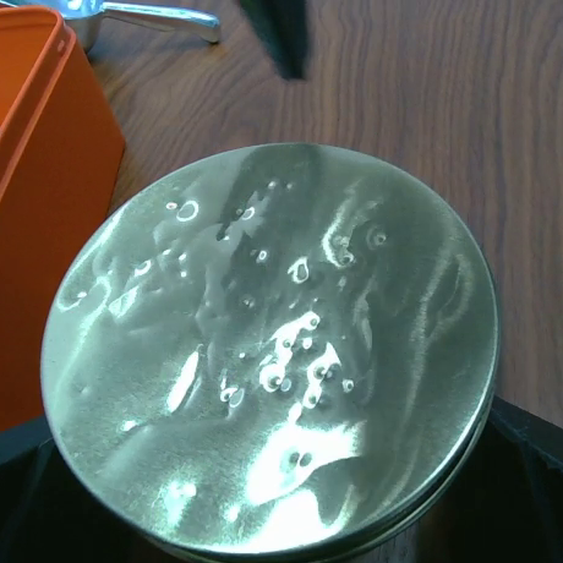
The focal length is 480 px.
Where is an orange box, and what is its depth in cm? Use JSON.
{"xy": [12, 67], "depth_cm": 21.8}
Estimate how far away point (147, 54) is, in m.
0.289
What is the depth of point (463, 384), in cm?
7.6
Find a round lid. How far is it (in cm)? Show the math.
Pixel: (271, 357)
Edges: (42, 381), (497, 319)
Size in pixels = sqrt((497 - 42)**2 + (381 - 319)**2) = 459 px
Real size ~ 7.8 cm
Depth = focal length * real size / size in pixels = 480 * 7.8 / 459 = 8.2 cm
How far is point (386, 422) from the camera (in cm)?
7.4
